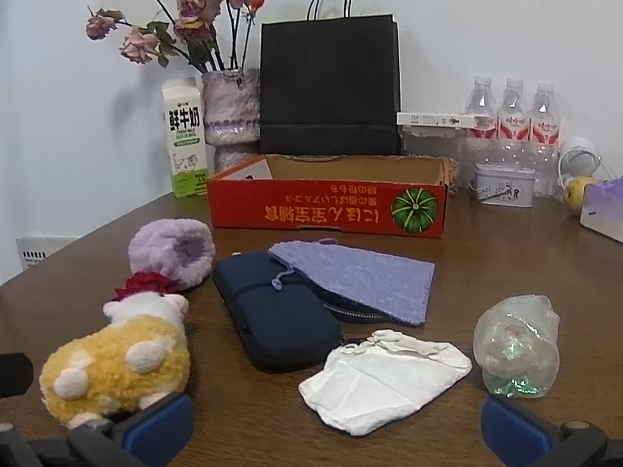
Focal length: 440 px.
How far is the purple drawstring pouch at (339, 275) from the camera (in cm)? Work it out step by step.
Physical span ~ 13.1 cm
Opposite edges: (282, 263), (428, 295)
Apparent span = sqrt((428 - 282)**2 + (295 - 263)**2) = 149 px
Distance = focal length * physical span / apparent span = 440 * 13.1 / 149 = 38.7 cm
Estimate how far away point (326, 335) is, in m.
0.31
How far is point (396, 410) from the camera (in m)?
0.26
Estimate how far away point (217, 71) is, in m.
0.73
